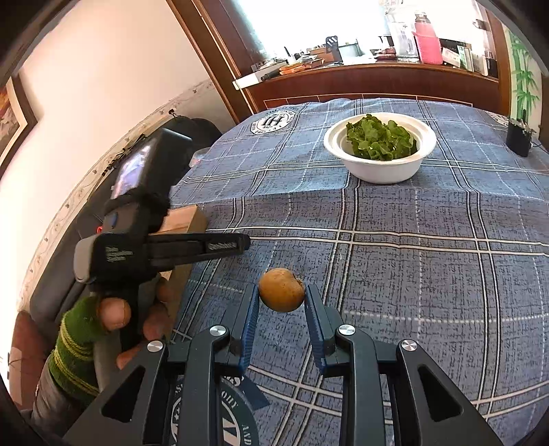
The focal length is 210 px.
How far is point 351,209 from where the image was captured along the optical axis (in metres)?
0.231

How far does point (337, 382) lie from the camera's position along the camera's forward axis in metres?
0.128

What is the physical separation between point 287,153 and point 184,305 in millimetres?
301

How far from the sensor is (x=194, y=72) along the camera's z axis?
1.102 meters

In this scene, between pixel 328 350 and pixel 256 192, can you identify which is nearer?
pixel 328 350

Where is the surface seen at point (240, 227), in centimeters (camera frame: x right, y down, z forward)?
(-5.3, -1.2, 28.0)

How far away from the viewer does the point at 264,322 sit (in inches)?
7.22

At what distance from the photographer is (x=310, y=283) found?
0.638 feet

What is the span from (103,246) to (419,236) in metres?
0.246

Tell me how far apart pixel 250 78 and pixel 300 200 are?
0.894 metres

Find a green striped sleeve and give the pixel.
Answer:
(77, 346)

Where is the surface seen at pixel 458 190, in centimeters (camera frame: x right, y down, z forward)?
(20.0, -5.1, 16.9)

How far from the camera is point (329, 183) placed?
27.3 centimetres

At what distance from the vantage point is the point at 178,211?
0.311 meters

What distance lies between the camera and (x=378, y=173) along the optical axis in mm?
210

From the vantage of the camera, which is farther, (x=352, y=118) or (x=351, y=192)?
(x=352, y=118)

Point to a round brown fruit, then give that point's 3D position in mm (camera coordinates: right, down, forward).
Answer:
(281, 290), at (1, 28, 107)

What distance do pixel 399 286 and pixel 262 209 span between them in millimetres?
198

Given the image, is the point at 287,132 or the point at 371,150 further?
the point at 287,132
